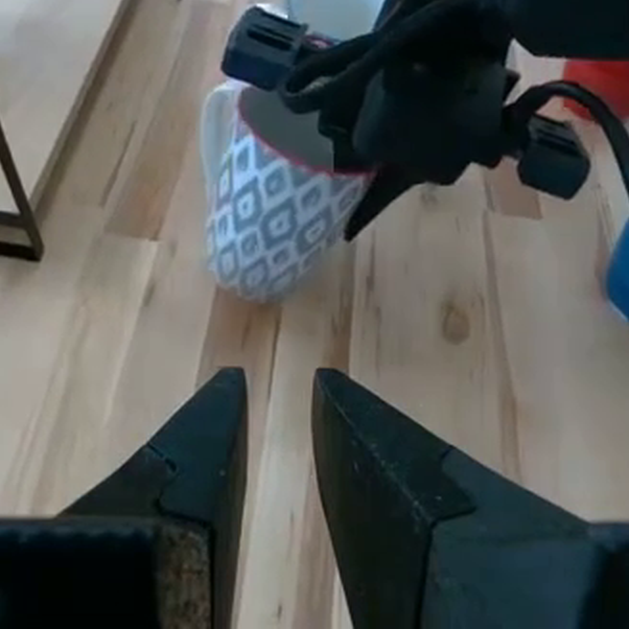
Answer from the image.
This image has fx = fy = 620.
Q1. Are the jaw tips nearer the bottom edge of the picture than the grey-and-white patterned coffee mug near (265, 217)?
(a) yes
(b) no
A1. a

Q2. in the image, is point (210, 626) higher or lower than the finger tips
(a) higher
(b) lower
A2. b

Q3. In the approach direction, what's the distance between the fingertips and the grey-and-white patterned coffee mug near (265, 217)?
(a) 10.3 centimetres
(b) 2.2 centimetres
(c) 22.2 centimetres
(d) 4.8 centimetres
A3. c

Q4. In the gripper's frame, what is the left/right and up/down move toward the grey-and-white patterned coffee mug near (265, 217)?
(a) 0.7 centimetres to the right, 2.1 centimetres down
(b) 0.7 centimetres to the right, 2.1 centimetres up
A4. a

